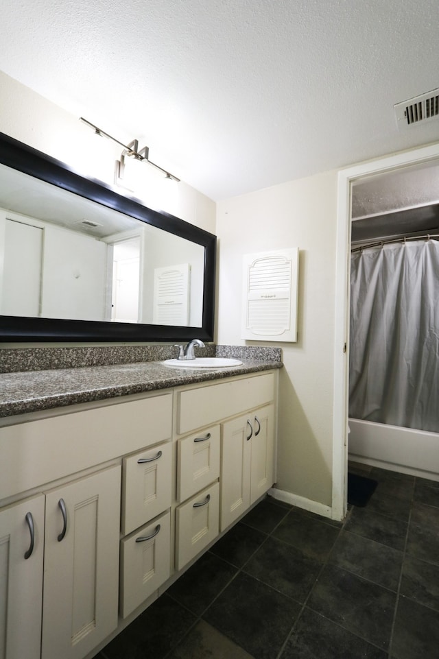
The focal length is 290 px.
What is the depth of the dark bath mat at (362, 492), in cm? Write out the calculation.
Opposite edges: (362, 475), (362, 507)
Real size ~ 21.5 cm
Size in pixels = 507 - 475 = 32 px
Depth = focal length * real size / size in pixels = 290 * 21.5 / 32 = 194.8 cm
